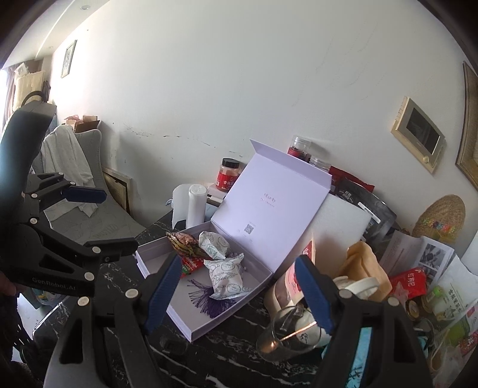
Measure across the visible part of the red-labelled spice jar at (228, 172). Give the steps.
True size ≈ 11.4 cm
Opposite edges: (224, 191), (232, 159)
Apparent size = √((232 − 224)² + (191 − 159)²) = 33 px
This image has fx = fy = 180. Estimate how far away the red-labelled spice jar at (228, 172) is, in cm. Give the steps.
Depth = focal length × true size ÷ apparent size = 180 × 11.4 ÷ 33 = 62.2 cm
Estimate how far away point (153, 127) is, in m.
0.711
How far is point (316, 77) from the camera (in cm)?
42.8
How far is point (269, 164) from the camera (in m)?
0.466
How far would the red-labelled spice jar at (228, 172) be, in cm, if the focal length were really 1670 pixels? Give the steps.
Depth = focal length × true size ÷ apparent size = 1670 × 11.4 ÷ 33 = 576.9 cm
